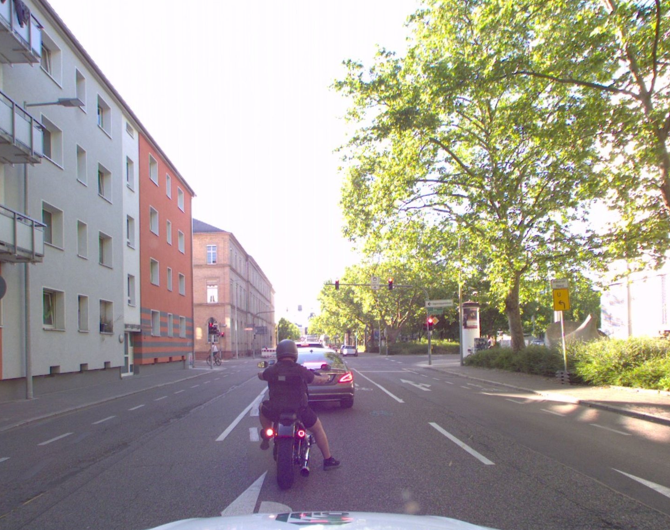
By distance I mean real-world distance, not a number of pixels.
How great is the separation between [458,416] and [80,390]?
1260 centimetres

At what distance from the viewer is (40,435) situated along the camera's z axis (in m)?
7.54

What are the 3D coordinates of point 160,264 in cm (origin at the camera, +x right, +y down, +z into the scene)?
(-986, 5, 2501)

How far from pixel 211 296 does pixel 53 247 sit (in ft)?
113

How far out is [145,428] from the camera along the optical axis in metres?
8.08

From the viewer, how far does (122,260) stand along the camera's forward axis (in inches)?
783

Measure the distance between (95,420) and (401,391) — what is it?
8.74m

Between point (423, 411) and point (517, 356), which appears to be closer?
point (423, 411)

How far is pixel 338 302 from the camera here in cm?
7553

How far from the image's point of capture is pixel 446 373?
22960 millimetres

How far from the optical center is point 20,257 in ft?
37.6

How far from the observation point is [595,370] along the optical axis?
1382 cm

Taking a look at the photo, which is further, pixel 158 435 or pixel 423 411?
pixel 423 411

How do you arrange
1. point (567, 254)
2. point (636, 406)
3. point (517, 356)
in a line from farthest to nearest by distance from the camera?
point (567, 254) → point (517, 356) → point (636, 406)

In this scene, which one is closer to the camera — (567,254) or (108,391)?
(108,391)

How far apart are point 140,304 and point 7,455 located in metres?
16.3

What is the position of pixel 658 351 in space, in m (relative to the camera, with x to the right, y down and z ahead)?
(9.36, 2.54, 13.44)

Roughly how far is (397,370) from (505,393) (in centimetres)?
1141

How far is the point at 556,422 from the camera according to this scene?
845 centimetres

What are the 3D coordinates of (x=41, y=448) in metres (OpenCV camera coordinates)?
(-4.72, 2.87, 6.53)

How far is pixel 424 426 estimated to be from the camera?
793 cm

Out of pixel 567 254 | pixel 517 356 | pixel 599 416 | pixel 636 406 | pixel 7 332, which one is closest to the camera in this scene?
pixel 599 416

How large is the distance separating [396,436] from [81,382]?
13713 mm
